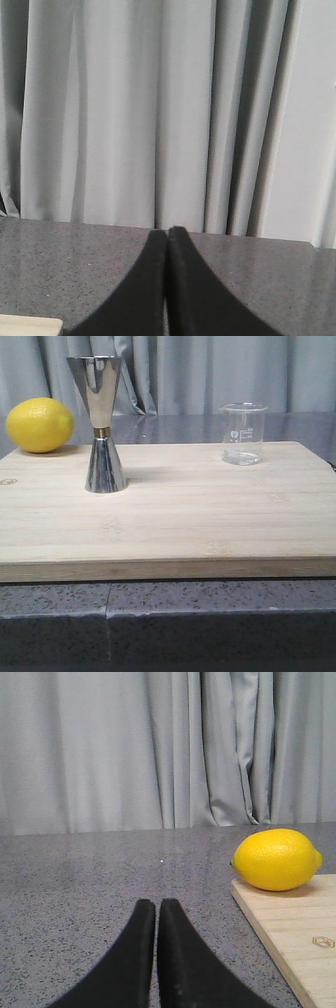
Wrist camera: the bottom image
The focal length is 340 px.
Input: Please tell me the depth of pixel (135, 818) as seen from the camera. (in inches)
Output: That's 28.6 in.
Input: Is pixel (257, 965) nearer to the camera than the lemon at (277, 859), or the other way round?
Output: Pixel (257, 965).
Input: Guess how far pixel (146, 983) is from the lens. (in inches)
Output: 2.8 in or so.
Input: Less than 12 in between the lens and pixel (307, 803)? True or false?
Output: false
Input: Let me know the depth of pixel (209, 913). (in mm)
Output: Roughly 380 mm.
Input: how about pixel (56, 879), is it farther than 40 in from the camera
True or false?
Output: false
